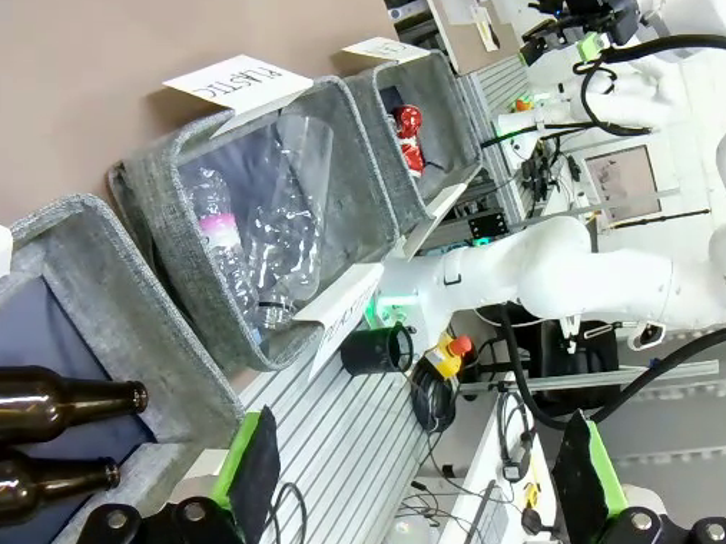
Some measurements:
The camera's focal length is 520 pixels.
Prompt: Say whether point (x=298, y=473) is located less than 600 millimeters from the camera that shot this. (yes/no)
Response: No.

Prompt: Is the distance from the camera to point (x=457, y=441) smaller than the distance from the camera to point (x=76, y=110)? (yes/no)
Response: No.

Prompt: checking depth order, point (x=536, y=484) or point (x=89, y=78) nearer the camera?
Response: Point (x=89, y=78).

Prompt: Report the point-to-point distance between point (x=85, y=105) and point (x=89, y=78).
Response: 31 millimeters.

Prompt: camera to point (x=85, y=105) distance pls
Response: 430 millimeters.

Prompt: What's the z-distance of point (x=142, y=348) from the camera?
Response: 398 millimeters.

Prompt: how far apart point (x=536, y=484) and point (x=298, y=473)
Response: 909 millimeters.

Prompt: What's the length of the vector from point (x=457, y=441) to point (x=142, y=348)?
Response: 981 millimeters.

